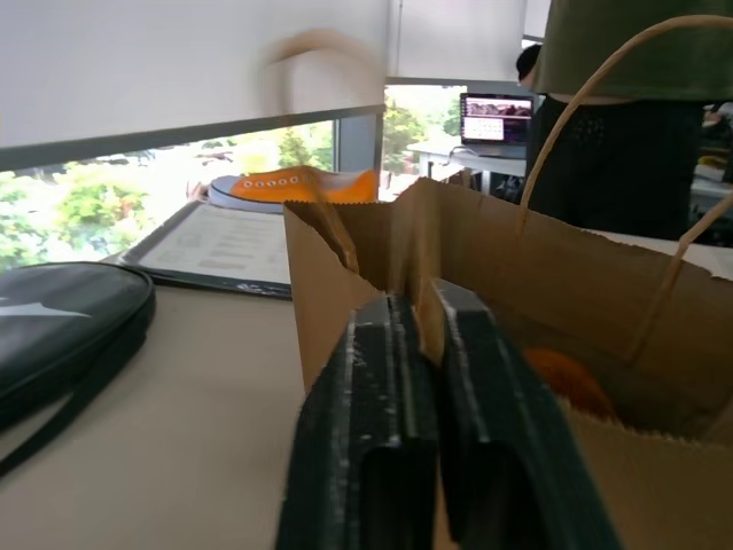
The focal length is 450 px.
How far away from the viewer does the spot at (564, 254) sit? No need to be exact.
25 centimetres
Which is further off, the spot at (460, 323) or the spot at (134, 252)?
The spot at (134, 252)
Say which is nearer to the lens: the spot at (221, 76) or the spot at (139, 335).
The spot at (139, 335)
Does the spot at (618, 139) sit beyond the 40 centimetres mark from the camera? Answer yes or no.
Yes
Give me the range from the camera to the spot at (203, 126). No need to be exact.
87 centimetres
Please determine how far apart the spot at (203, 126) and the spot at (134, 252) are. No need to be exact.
45 centimetres
